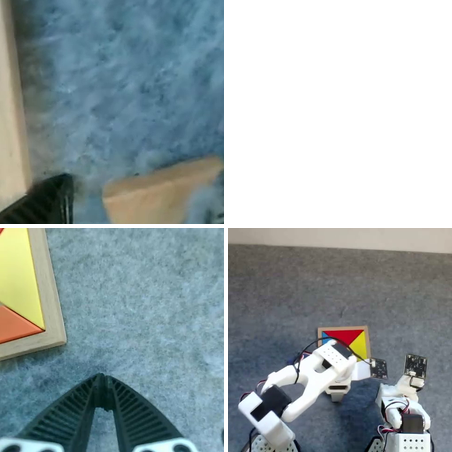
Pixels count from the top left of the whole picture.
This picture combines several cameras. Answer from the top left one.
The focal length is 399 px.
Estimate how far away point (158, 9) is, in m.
0.094
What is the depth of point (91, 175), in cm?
11.6
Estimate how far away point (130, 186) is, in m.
0.112
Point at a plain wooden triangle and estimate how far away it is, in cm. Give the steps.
Position in the image: (157, 207)
Endpoints: (127, 178), (183, 220)
Apparent span = √((183 - 127)² + (220 - 178)²) = 70 px
Actual span ≈ 2.0 cm
Depth = focal length × actual span / apparent span = 399 × 2.0 / 70 = 11.4 cm
